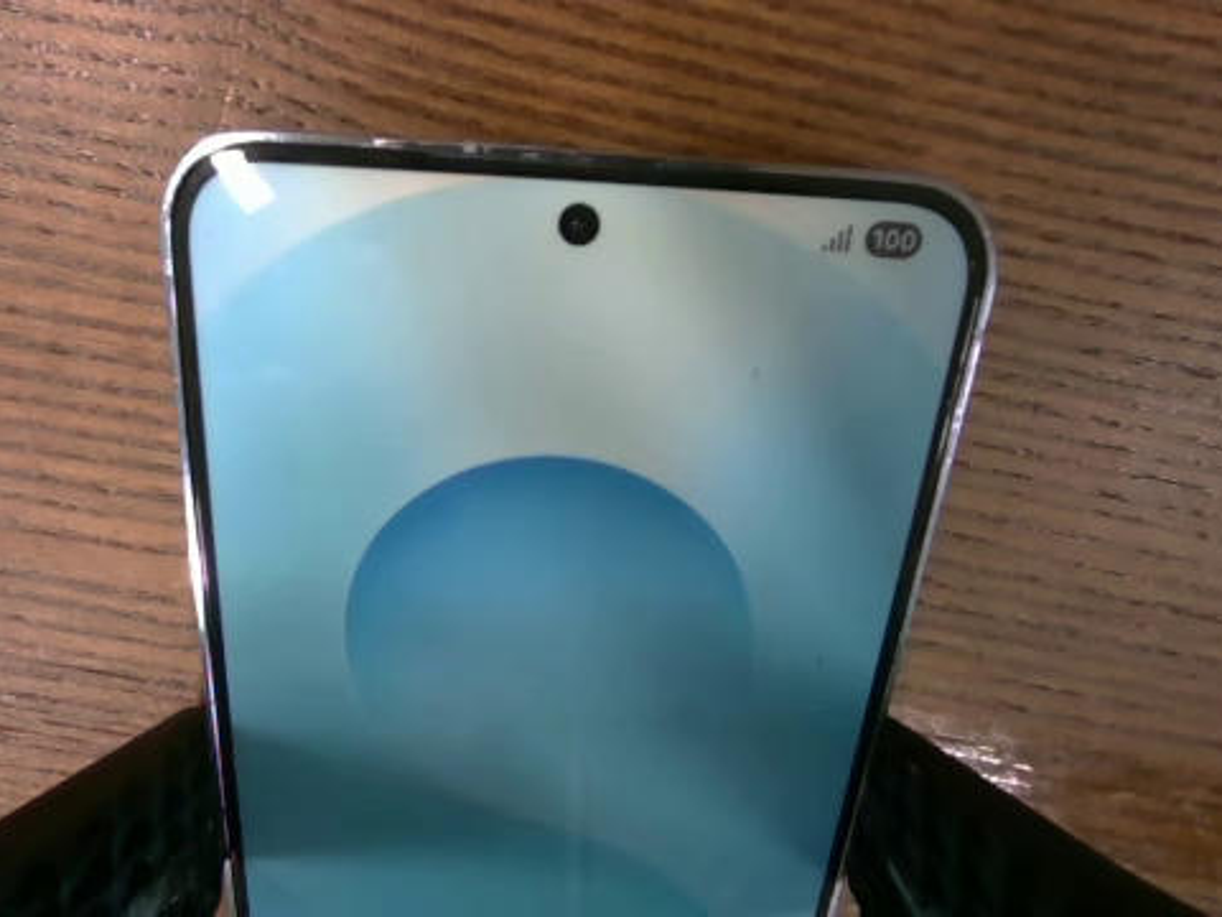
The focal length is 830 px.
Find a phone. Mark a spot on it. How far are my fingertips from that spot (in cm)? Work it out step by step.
Where the fingertips would meet: at (537, 753), depth ≈ 9.5 cm
Phone: at (576, 378), depth ≈ 7.3 cm
Ahead = object depth - fingertip depth = 7.3 - 9.5 = -2.2 cm
Right of the fingertips ≈ 0.4 cm
Down from the fingertips ≈ -4.1 cm
Straight-line distance = √(ahead² + right² + down²) = √((-2.2)² + 0.4² + (-4.1)²) = 4.7 cm
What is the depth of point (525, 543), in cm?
7.8
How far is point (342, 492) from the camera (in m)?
0.076
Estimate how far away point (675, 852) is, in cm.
9.2
